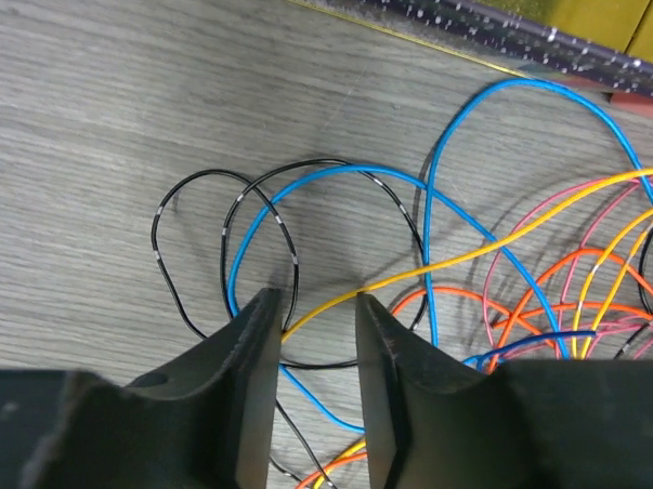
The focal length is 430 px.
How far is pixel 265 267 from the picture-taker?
147mm

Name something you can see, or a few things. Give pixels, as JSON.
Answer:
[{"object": "yellow cable", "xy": [456, 260]}]

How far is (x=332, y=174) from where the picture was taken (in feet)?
0.450

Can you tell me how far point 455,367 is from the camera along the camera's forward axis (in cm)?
8.2

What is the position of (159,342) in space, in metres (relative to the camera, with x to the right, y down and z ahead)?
(-0.061, 0.036, 0.156)

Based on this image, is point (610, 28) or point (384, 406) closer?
point (384, 406)

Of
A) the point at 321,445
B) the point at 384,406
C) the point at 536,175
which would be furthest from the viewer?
the point at 321,445

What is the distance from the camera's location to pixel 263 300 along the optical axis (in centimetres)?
13.0

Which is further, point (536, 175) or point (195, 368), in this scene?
point (536, 175)

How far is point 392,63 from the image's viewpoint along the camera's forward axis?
0.126m

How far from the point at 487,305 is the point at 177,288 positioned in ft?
0.369

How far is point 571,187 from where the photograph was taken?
0.143 meters

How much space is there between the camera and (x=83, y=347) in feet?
0.507

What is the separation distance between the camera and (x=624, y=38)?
0.122m

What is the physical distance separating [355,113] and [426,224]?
0.043 m

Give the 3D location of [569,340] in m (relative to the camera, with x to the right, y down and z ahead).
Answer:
(0.094, 0.037, 0.163)

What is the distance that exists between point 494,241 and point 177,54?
117 millimetres
